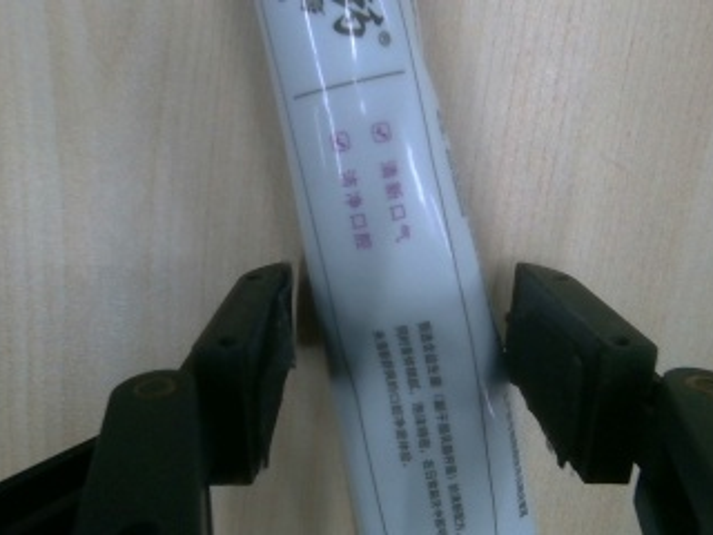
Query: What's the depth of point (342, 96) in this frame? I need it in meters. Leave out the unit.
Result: 0.091
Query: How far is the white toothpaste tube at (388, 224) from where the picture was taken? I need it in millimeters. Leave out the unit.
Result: 84
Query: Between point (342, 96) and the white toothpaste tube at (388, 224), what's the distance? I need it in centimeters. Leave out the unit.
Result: 2.7
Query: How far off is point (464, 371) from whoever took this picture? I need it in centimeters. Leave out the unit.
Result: 9.7
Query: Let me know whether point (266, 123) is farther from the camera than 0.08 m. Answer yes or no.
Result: Yes.
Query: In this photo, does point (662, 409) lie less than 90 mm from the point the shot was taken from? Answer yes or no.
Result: Yes.
